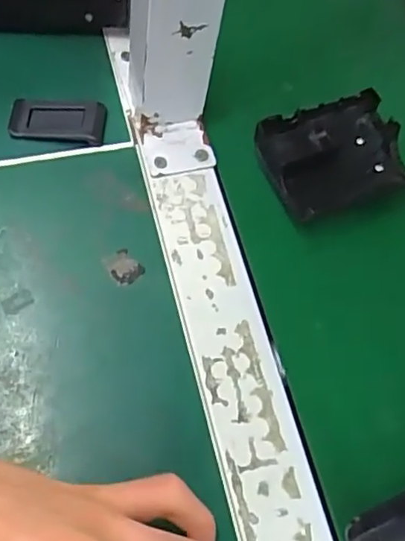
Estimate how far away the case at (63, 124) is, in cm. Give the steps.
Edges: (10, 114), (105, 124)
Real size ≈ 5.7 cm
Size in the image = √((105 − 10)² + (124 − 114)²) = 96 px
Focal length ≈ 580 px
Distance from the camera = focal length × real size / size in the image = 580 × 5.7 / 96 = 34.4 cm
